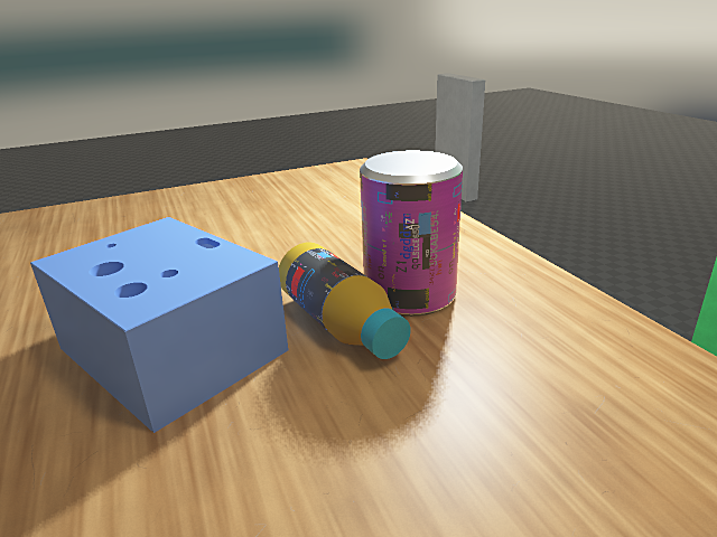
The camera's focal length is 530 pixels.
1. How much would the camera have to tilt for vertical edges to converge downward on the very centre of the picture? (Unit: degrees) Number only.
63
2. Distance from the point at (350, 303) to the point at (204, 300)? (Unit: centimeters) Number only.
9.3
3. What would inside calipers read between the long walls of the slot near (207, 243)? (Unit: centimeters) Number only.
1.1
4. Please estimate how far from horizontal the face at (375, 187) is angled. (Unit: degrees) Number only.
90
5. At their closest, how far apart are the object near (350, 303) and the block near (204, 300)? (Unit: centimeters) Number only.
2.3
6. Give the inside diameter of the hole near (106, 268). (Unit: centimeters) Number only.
2.1
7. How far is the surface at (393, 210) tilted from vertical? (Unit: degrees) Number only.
0
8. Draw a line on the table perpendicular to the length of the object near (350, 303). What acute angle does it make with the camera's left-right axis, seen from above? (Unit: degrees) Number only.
32
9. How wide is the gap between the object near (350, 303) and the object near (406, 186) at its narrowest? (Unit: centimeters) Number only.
0.8
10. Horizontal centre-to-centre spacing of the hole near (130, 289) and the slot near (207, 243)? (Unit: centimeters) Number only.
7.0
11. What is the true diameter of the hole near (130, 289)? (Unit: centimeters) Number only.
1.8
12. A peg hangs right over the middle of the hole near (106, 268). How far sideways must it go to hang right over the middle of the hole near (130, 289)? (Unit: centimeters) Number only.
4.0
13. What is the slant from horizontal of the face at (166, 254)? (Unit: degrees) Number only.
0
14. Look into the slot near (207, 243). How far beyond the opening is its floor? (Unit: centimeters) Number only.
0.5
